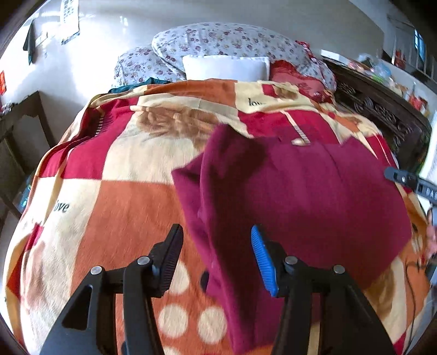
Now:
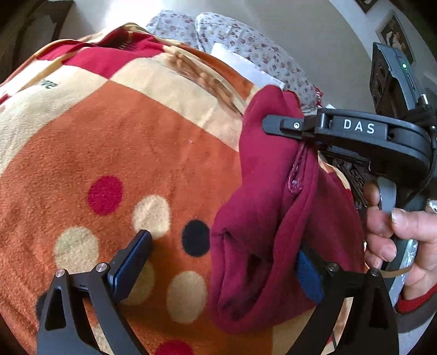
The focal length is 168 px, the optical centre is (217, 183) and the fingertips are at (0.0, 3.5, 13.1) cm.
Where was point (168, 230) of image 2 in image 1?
[190, 284]
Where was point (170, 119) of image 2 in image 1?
[161, 192]
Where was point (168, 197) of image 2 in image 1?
[183, 259]
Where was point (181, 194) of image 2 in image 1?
[191, 251]
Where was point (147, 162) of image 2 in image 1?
[159, 238]
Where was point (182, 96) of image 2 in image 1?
[161, 163]
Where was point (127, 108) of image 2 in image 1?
[126, 200]
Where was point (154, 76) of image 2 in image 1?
[131, 157]
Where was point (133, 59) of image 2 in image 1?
[110, 145]
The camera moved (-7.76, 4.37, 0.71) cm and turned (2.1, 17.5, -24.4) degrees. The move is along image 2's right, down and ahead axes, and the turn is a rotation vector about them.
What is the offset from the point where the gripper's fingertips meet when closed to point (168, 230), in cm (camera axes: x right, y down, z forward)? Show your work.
In image 1: (190, 284)
Lens distortion: too large to triangulate
Estimated depth ~ 12.1 cm
Right of the camera ~ -3.8 cm
Down from the camera ~ 3.6 cm
Offset = (right, down, depth) - fingertips = (-3.8, 3.6, 12.1) - (0.0, 3.5, 13.1) = (-3.8, 0.1, -1.0) cm
Would closing now pinch that exact spot? maybe
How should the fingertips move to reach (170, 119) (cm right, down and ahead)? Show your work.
In image 1: (161, 192)
Lens distortion: small
Corrected for the turn = (161, 192) rotated by (-2.1, -17.5, 24.4) degrees = (97, 160)
Parallax in x = 97 - 170 = -73 px
Pixels from centre = 97 - 217 = -120 px
Depth = (focal length * move right - pixels from centre * move ahead) / parallax = (168 * (-7.76) - (-120) * 0.71) / (-73) = (-1303.68 - (-85.2)) / (-73) = -1218.48 / (-73) = 16.7 cm
Right of the camera ~ -5.0 cm
Down from the camera ~ -6.9 cm
Offset = (right, down, depth) - fingertips = (-5.0, -6.9, 16.7) - (0.0, 3.5, 13.1) = (-5.0, -10.4, 3.6) cm
Would closing now pinch that exact spot? no
